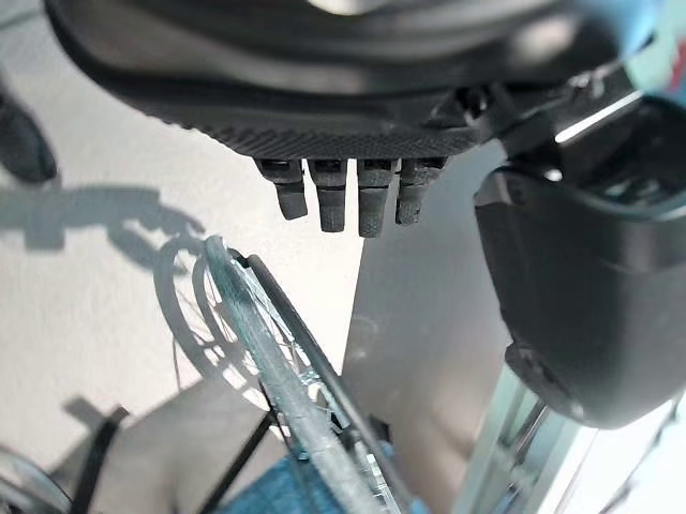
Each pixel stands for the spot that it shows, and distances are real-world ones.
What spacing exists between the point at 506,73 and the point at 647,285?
38 mm

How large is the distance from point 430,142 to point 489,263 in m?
0.031

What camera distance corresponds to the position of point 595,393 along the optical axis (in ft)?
0.215

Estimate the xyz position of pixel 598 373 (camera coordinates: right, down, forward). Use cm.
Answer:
(4.7, 2.0, 6.3)

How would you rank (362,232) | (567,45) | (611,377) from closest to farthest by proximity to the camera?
(567,45) → (611,377) → (362,232)

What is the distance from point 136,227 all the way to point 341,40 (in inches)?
23.34

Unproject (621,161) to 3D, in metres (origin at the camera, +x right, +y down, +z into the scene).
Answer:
(0.043, -0.018, 0.053)

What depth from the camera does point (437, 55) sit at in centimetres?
4.5

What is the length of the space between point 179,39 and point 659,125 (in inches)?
2.84

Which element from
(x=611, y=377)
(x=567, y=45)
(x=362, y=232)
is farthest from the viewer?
(x=362, y=232)

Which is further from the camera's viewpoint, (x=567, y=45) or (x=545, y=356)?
(x=545, y=356)

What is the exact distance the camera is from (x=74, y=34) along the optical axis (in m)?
0.043

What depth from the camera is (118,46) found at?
45 mm

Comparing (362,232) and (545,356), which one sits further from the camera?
(362,232)

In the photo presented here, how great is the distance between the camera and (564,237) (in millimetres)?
55

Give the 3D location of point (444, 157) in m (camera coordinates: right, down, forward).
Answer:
(0.025, -0.033, 0.097)

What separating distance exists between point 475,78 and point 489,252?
0.038 meters

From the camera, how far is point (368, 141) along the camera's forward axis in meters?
0.072

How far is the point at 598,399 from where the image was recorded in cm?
6.5

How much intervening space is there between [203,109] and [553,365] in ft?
0.284

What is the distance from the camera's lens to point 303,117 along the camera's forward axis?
0.058 m

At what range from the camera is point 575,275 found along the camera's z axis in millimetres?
56

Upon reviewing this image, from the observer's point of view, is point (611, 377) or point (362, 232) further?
point (362, 232)
